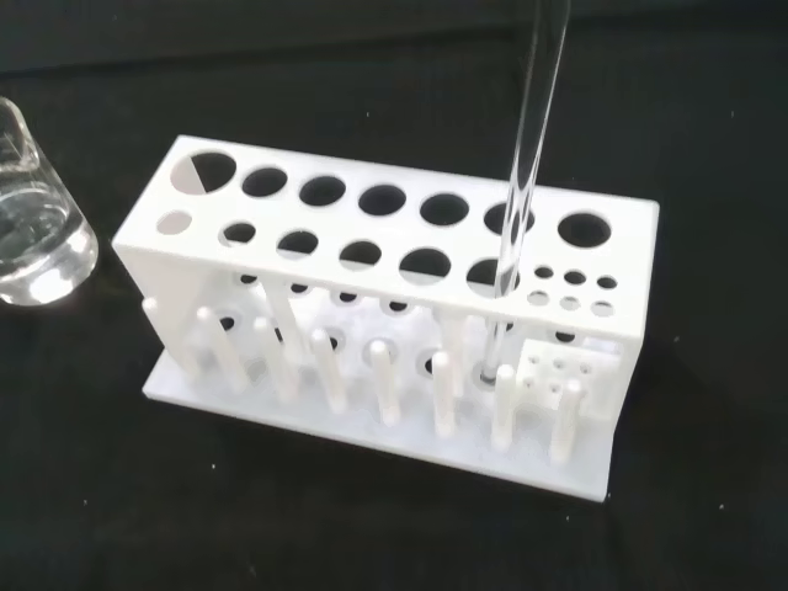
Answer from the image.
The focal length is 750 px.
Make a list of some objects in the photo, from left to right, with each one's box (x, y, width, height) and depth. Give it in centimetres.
- clear glass beaker: [0, 97, 98, 208], 40.7 cm
- white test tube rack: [113, 137, 546, 364], 40.7 cm

